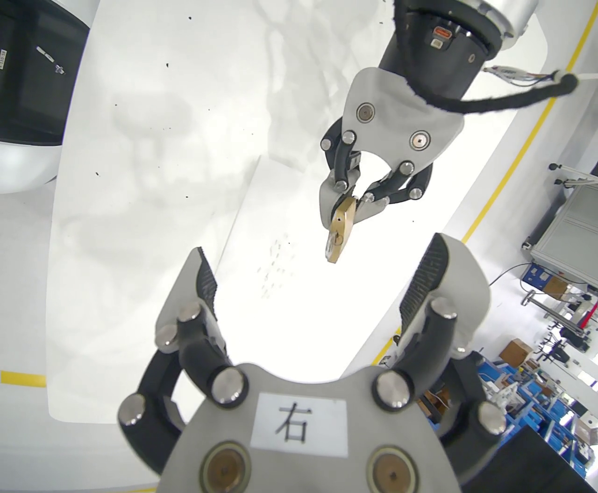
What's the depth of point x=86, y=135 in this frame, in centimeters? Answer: Close to 21 centimeters.
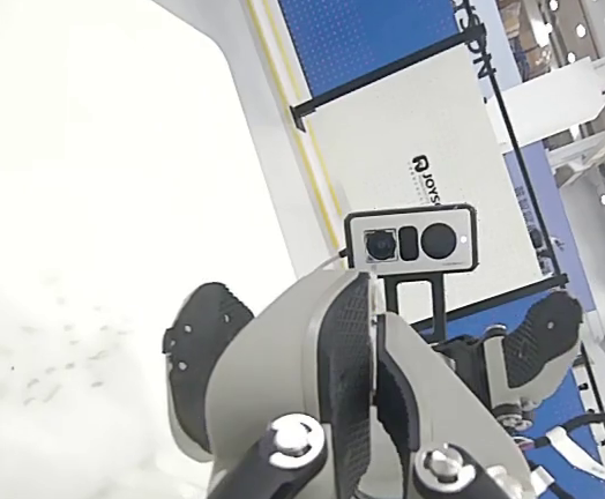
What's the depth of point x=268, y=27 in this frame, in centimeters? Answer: Close to 330 centimeters.
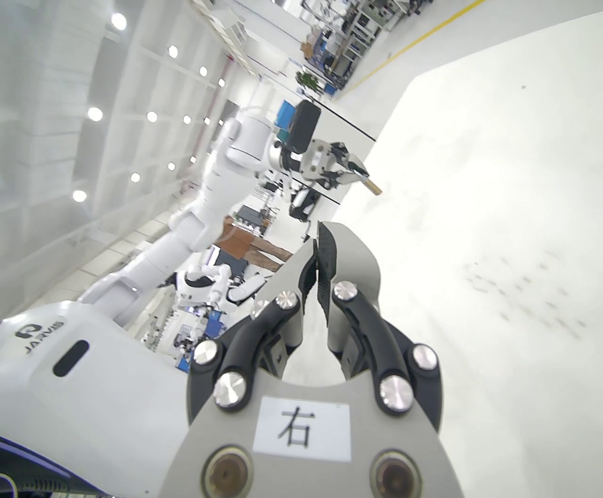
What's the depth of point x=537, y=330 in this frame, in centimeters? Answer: Close to 18 centimeters.
